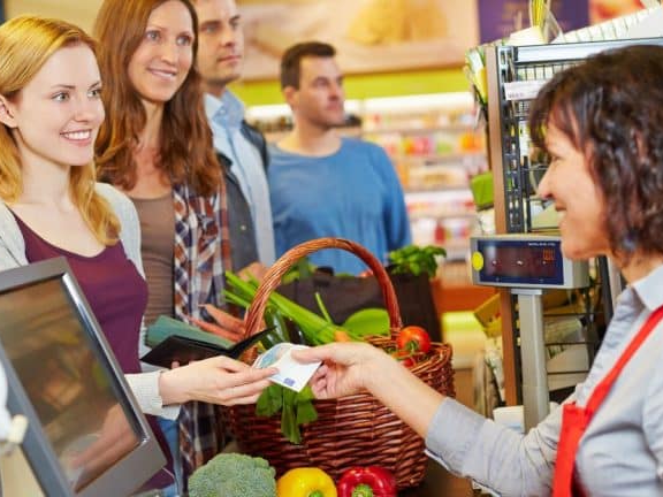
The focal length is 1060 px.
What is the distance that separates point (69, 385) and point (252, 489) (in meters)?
0.59

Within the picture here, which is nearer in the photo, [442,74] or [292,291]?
[292,291]

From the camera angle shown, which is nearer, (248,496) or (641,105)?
(641,105)

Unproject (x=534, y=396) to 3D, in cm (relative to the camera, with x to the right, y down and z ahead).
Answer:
(39, 29, 206)

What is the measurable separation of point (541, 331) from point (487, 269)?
0.16 metres

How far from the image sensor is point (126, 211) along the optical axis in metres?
2.63

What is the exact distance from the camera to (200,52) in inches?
160

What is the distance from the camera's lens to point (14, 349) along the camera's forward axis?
1.31 m

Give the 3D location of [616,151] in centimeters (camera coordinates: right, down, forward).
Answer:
(37, -12, 136)

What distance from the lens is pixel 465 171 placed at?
1035 cm

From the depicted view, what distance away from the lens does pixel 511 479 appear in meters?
1.72

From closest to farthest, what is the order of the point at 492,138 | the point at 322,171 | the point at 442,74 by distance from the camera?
the point at 492,138 → the point at 322,171 → the point at 442,74

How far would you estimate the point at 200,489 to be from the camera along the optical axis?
1.95 meters

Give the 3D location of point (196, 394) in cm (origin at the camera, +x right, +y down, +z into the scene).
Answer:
(-27, 29, 209)

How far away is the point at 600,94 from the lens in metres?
1.38

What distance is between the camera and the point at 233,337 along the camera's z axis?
252cm

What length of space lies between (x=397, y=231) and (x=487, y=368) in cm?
180

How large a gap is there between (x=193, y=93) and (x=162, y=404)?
136cm

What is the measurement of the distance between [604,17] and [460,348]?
3359mm

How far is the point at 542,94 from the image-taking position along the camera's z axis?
59.6 inches

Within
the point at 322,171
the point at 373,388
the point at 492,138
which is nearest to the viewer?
the point at 373,388

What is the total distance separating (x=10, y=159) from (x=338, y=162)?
2620 millimetres

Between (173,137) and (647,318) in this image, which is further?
(173,137)
